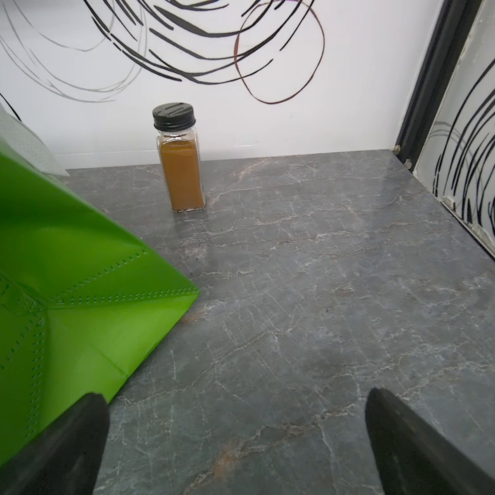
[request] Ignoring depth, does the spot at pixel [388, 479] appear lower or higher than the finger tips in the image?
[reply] In the image, the spot at pixel [388, 479] appears lower than the finger tips.
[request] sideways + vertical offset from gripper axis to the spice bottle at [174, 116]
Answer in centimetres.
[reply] It's 6.3 centimetres left and 7.3 centimetres up.
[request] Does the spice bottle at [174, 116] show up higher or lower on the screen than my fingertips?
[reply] In the 2D image, the spice bottle at [174, 116] appears higher than the fingertips.
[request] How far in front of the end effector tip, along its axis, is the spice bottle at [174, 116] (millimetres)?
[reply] About 234 millimetres.
